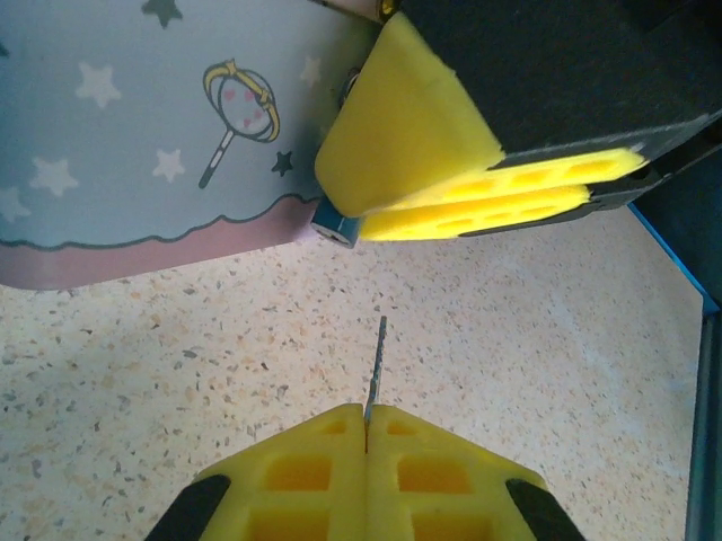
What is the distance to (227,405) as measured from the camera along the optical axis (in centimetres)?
16.1

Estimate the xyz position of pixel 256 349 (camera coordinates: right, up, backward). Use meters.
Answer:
(-0.042, -0.033, -0.178)

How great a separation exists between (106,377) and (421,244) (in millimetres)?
187

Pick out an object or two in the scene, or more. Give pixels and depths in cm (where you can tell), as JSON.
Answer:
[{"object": "padlock", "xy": [335, 228], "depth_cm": 9.9}, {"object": "key", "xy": [378, 364]}]

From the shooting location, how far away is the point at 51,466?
125mm

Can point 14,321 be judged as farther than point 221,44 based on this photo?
Yes

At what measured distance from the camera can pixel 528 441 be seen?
240 mm

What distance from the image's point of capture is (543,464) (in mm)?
238

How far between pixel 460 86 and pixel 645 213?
66.2 centimetres

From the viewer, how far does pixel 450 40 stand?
79mm

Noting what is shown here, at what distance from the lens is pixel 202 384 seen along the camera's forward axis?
0.524 feet

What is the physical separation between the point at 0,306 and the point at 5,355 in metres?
0.017

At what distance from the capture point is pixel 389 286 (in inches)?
9.50

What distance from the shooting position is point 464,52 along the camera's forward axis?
7.9 cm

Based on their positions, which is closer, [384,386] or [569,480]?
[384,386]

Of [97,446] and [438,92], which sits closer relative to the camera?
[438,92]

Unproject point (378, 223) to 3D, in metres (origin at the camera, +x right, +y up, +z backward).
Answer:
(0.004, 0.011, -0.107)

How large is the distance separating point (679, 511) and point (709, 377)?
198mm
